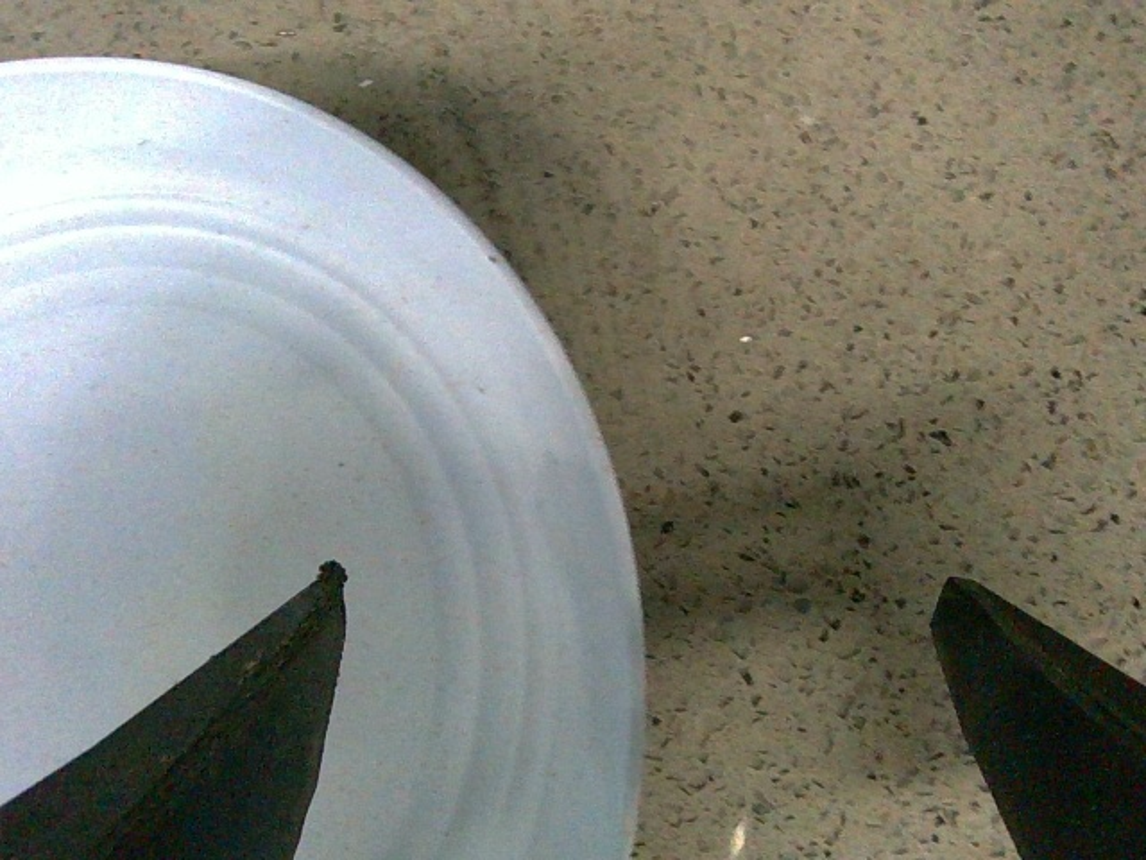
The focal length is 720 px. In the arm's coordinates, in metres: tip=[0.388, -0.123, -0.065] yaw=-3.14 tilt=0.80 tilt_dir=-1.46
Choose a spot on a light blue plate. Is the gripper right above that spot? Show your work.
Light blue plate: pixel (271, 448)
Going straight down, the gripper lands at: (631, 601)
Offset right in the image ≈ -0.069 m
Offset up in the image ≈ 0.028 m
Image right, in the arm's axes = (cos(yaw), sin(yaw)) = (cos(-3.14), sin(-3.14)) = (-1.000, -0.002)
Image up, in the arm's axes = (-sin(yaw), cos(yaw)) = (0.002, -1.000)
Move = offset right * image right + offset up * image up = -0.069 * (-1.000, -0.002) + 0.028 * (0.002, -1.000) = (0.069, -0.028) m
Goal = tip + move = (0.388, -0.123) + (0.069, -0.028) = (0.457, -0.151) m
Length of the move = sqrt(0.069^2 + (-0.028)^2) = 0.074 m
Lined up (within 0.02 m)? 0.074 >= 0.02, so no
